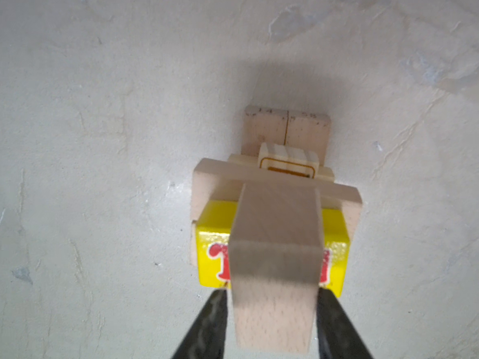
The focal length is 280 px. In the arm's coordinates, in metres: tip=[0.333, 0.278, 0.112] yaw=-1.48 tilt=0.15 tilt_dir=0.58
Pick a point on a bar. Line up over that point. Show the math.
Bar: pixel (277, 250)
Where the gripper would land: (269, 310)
Gap right in the picture ≈ 0.003 m
Gap up in the picture ≈ 0.025 m
Picture right, in the arm's axes = (cos(yaw), sin(yaw)) = (cos(-1.48), sin(-1.48)) = (0.091, -0.996)
Picture up, in the arm's axes = (-sin(yaw), cos(yaw)) = (0.996, 0.091)
Move = gap right × picture right + gap up × picture up = 0.003 × (0.091, -0.996) + 0.025 × (0.996, 0.091) = (0.025, -0.001) m
New position = tip + move = (0.333, 0.278) + (0.025, -0.001) = (0.358, 0.277) m
Distance to move = √(0.025² + (-0.001)²) = 0.025 m
Lined up to begin with (within 0.02 m)? 0.025 ≥ 0.02, so no
